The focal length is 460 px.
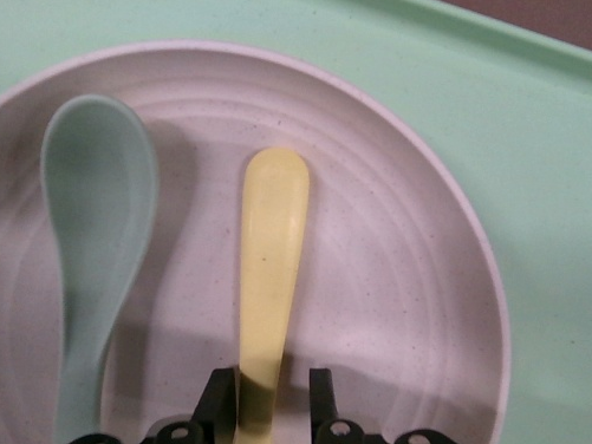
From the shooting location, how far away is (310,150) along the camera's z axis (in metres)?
0.160

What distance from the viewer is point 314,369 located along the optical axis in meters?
0.157

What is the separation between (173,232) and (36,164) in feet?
0.163

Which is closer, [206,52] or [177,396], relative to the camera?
[206,52]

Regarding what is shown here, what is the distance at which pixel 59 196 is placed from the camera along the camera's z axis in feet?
0.491

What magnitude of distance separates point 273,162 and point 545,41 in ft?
0.338

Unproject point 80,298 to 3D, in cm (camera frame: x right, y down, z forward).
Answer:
(-7.5, 2.7, 15.9)

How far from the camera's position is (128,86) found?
15.1 cm

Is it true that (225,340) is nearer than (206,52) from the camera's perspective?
No

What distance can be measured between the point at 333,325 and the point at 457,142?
79mm

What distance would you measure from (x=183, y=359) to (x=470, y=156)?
0.418 feet

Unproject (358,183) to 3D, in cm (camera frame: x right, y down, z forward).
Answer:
(2.2, -1.3, 16.1)

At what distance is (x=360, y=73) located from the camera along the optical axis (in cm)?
16.1

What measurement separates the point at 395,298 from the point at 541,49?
0.101m

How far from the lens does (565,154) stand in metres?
0.162

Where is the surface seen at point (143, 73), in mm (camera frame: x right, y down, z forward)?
(-49, -48, 148)

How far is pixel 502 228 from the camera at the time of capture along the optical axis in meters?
0.164

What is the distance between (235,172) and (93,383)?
88 millimetres

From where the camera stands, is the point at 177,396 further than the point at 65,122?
Yes

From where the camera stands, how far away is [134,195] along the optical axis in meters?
0.155

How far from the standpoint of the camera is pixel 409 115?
0.531ft
